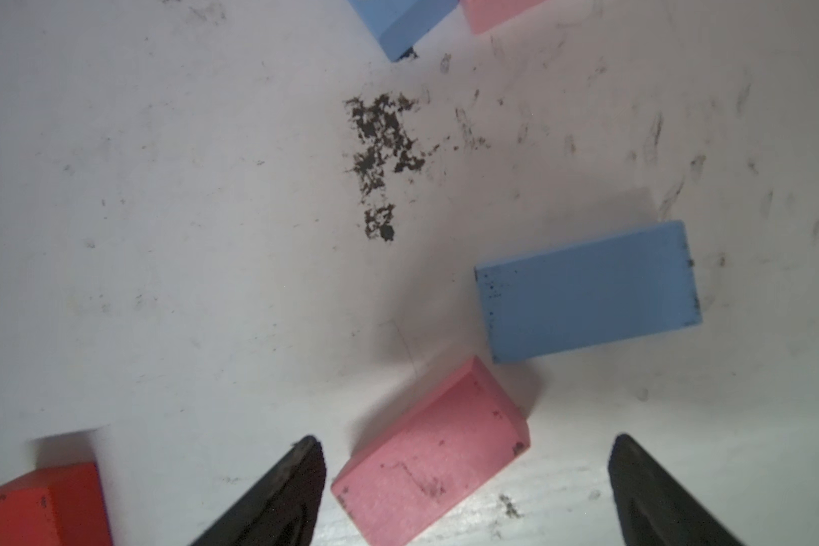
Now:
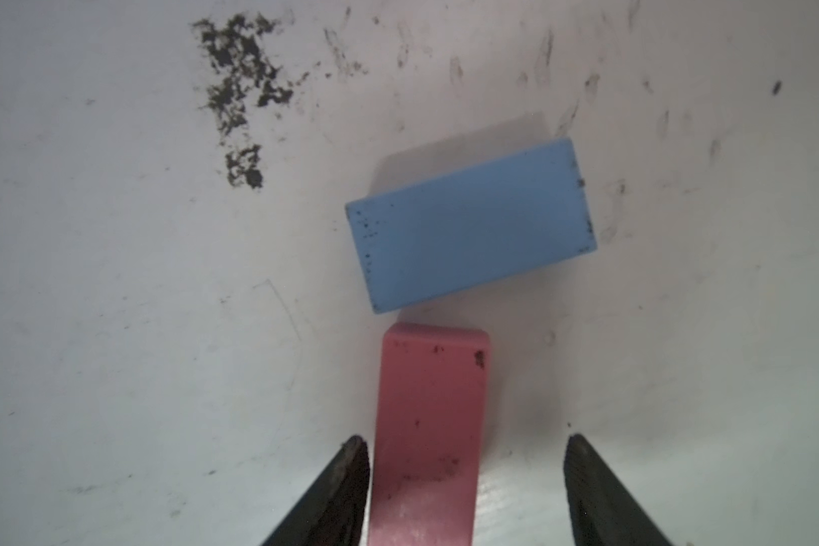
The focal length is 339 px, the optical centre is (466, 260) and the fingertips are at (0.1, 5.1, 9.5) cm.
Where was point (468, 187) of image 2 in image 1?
[585, 260]
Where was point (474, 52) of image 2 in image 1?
[588, 132]
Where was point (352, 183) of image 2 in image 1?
[471, 242]
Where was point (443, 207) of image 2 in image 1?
[562, 276]
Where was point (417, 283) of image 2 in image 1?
[534, 340]
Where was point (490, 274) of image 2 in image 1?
[600, 338]
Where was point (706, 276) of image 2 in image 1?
[798, 349]
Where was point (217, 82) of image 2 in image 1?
[362, 150]
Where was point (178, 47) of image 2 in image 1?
[332, 120]
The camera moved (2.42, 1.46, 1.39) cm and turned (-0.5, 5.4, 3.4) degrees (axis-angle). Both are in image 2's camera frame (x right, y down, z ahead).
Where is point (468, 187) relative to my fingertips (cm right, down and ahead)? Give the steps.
Match in image 1: (585, 260)
Lens distortion: small
With the camera's turn undone = (585, 260) rotated by (0.5, -5.4, -3.4) degrees = (550, 251)
Shift in x = 550 − 468 = 82 px
Pixels from centre = 550 − 466 = 84 px
Depth = (focal length × move right − pixels from centre × move ahead) ÷ shift = (339 × 2.42 − 84 × 1.39) ÷ 82 = (820.38 − 116.76) ÷ 82 = 703.62 ÷ 82 = 8.6 cm
Right of the camera ≈ 0.1 cm
Down from the camera ≈ -1.7 cm
Offset = (right, down, depth) − fingertips = (0.1, -1.7, 8.6) − (0.1, 5.1, 9.5) = (0.0, -6.8, -0.9) cm
Between the fingers? no
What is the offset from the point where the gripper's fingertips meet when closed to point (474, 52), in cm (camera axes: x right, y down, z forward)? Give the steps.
Match in image 1: (588, 132)
Lens distortion: small
With the camera's turn undone = (588, 132) rotated by (0.5, -5.4, -3.4) degrees = (546, 126)
Shift in y = 126 − 52 = 74 px
Pixels from centre = 126 − 260 = -134 px
Depth = (focal length × move down − pixels from centre × move ahead) ÷ shift = (339 × 1.46 − (-134) × 1.39) ÷ 74 = (494.94 − (-186.26)) ÷ 74 = 681.2 ÷ 74 = 9.2 cm
Right of the camera ≈ 0.2 cm
Down from the camera ≈ -5.3 cm
Offset = (right, down, depth) − fingertips = (0.2, -5.3, 9.2) − (0.1, 5.1, 9.5) = (0.1, -10.4, -0.3) cm
Between the fingers? no
